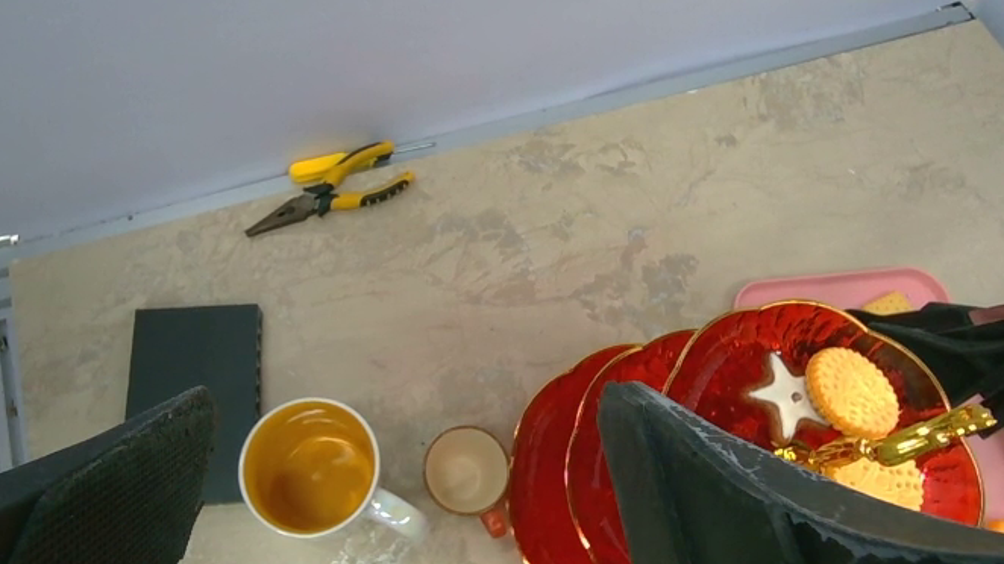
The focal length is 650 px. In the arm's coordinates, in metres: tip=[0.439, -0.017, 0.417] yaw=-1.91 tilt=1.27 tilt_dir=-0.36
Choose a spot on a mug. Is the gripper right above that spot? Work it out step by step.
Mug: pixel (311, 449)
Going straight down, the gripper lands at: (403, 526)
Offset right in the image ≈ -0.069 m
Offset up in the image ≈ 0.056 m
Image right, in the arm's axes = (cos(yaw), sin(yaw)) = (cos(-1.91), sin(-1.91)) = (-0.333, -0.943)
Image up, in the arm's axes = (-sin(yaw), cos(yaw)) = (0.943, -0.333)
Move = offset right * image right + offset up * image up = -0.069 * (-0.333, -0.943) + 0.056 * (0.943, -0.333) = (0.076, 0.046) m
Target = tip + move = (0.439, -0.017) + (0.076, 0.046) = (0.515, 0.029) m
Length of the move = sqrt(0.076^2 + 0.046^2) = 0.089 m
Lined up (within 0.02 m)? 0.089 >= 0.02, so no
